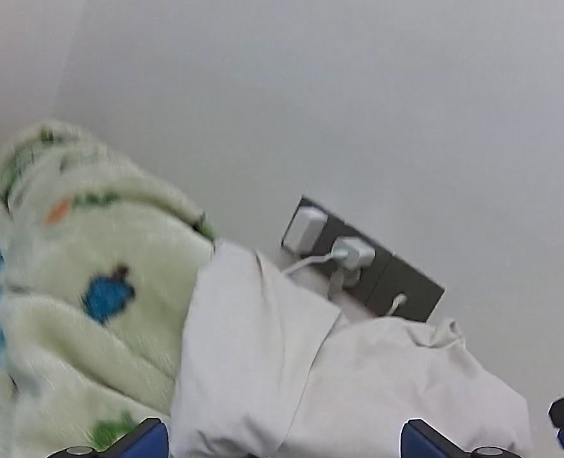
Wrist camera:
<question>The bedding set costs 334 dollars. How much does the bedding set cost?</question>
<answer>The bedding set costs 334 dollars.</answer>
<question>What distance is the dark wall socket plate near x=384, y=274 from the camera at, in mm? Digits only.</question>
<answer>438</answer>
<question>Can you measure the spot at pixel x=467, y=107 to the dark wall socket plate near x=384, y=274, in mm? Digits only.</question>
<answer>172</answer>
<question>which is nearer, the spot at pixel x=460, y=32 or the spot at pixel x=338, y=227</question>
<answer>spot at pixel x=460, y=32</answer>
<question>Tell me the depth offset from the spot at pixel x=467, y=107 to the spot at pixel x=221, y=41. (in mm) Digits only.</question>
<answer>193</answer>
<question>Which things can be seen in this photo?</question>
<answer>A patterned blanket, white fabric, wall sockets, plugs, a cable and a wall</answer>
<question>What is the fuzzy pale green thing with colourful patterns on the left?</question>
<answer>It looks like a soft, plush blanket.</answer>
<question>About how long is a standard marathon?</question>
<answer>About 42 kilometres</answer>
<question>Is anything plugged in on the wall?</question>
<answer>Yes, there are white plugs in the wall.</answer>
